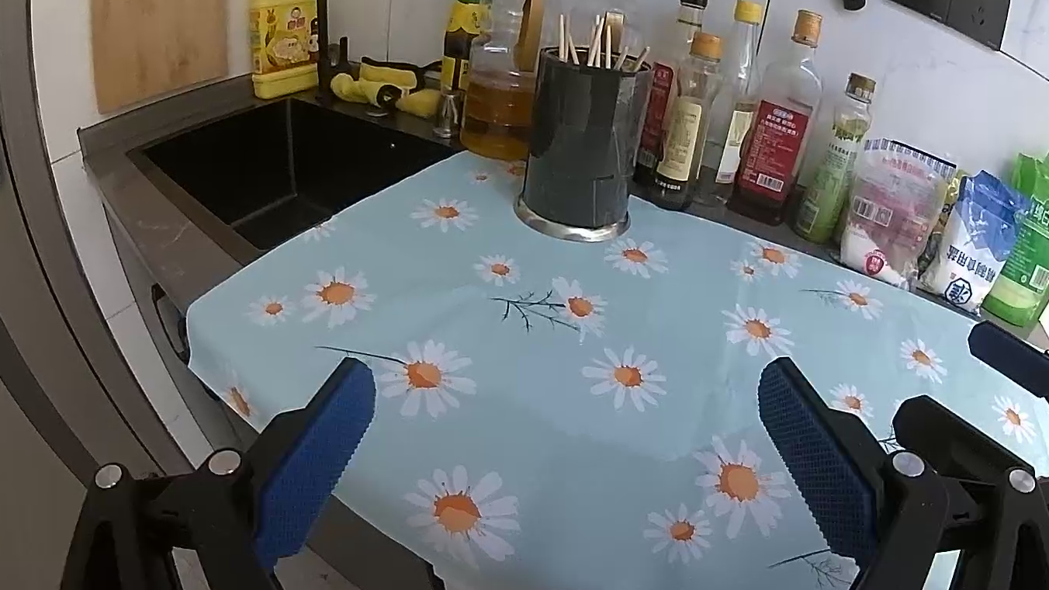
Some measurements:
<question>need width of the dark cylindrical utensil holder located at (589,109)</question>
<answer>3.9 inches</answer>
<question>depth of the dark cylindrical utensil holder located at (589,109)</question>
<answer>15.6 inches</answer>
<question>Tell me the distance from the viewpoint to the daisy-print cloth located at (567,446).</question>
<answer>10.0 inches</answer>
